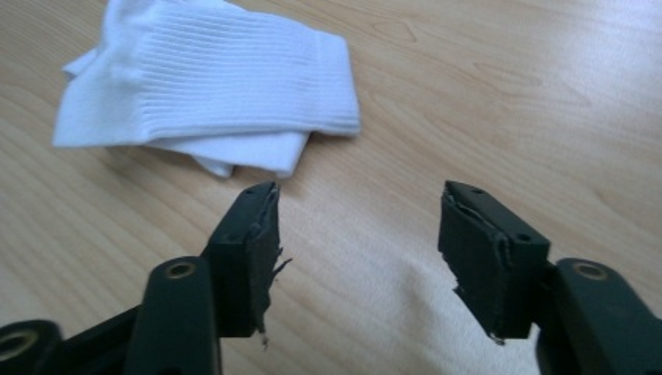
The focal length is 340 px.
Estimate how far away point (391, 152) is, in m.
0.17
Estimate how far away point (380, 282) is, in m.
0.14
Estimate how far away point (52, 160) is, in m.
0.19
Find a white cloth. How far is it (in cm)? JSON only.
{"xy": [209, 80], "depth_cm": 17.4}
